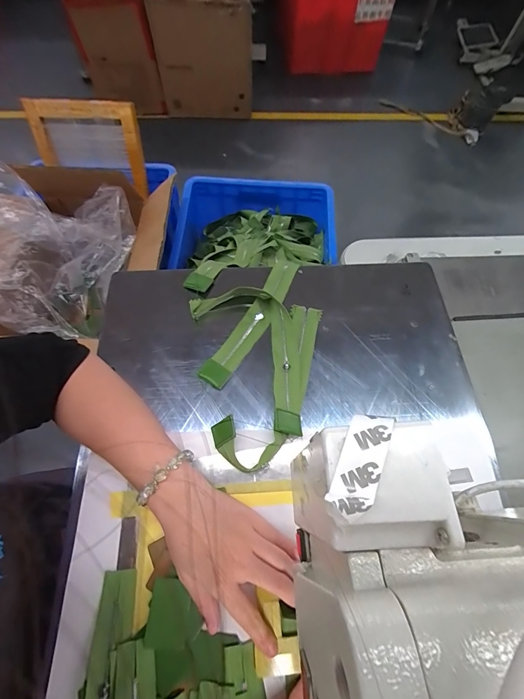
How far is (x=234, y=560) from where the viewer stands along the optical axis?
0.282 metres

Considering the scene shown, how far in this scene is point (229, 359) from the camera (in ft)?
1.319

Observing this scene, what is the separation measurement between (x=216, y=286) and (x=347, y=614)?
401 mm

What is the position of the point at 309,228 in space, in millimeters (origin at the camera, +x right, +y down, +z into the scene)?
(128, -323, 861)

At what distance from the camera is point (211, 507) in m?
0.299

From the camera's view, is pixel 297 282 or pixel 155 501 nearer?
pixel 155 501

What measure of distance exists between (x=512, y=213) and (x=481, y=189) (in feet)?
0.756

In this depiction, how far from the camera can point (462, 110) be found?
195.1 centimetres

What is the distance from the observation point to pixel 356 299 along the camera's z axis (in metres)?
0.440

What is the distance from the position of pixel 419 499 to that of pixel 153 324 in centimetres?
39.1

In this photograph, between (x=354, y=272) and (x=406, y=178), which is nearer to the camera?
(x=354, y=272)

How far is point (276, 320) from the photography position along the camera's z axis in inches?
16.67

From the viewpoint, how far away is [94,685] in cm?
27.4

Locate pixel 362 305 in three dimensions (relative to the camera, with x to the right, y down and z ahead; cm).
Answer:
(13.6, -5.9, 43.7)

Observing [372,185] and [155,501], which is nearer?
[155,501]

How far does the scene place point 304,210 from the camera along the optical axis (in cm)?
84.2

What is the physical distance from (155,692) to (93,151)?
3.285 feet

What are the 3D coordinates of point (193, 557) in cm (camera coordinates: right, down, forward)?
(-6.0, 18.2, 28.3)

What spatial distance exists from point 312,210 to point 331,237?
0.129m

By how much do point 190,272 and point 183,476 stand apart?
27.5cm

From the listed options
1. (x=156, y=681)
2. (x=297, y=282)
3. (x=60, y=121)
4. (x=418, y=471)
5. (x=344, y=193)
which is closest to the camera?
(x=418, y=471)

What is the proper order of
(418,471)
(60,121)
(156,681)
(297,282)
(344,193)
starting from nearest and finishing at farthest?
(418,471), (156,681), (297,282), (60,121), (344,193)

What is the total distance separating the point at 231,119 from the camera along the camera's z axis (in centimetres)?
185.4
